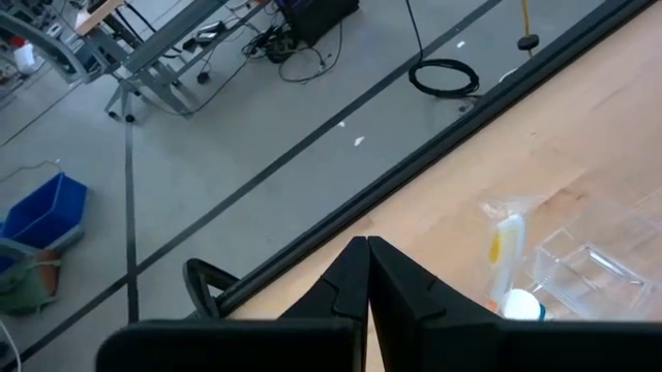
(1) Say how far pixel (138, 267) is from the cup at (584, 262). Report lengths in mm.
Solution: 2091 mm
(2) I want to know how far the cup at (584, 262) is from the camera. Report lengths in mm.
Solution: 284 mm
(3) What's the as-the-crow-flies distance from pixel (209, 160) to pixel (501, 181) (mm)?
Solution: 1985 mm
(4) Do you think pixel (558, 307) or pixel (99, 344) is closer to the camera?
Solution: Pixel (558, 307)
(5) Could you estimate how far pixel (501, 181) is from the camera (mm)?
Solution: 352 mm
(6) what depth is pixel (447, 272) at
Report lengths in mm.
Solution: 329 mm
